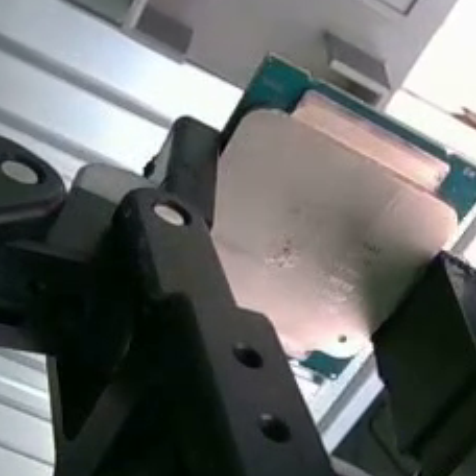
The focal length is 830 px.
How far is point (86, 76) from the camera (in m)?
0.440
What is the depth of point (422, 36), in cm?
41.9
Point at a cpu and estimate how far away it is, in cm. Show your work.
Location: (337, 205)
Endpoints: (220, 154), (410, 284)
Apparent size = sqrt((410 - 220)**2 + (284 - 154)**2) = 230 px
True size ~ 4.2 cm
Depth = focal length * true size / apparent size = 830 * 4.2 / 230 = 15.2 cm
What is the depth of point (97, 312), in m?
0.105
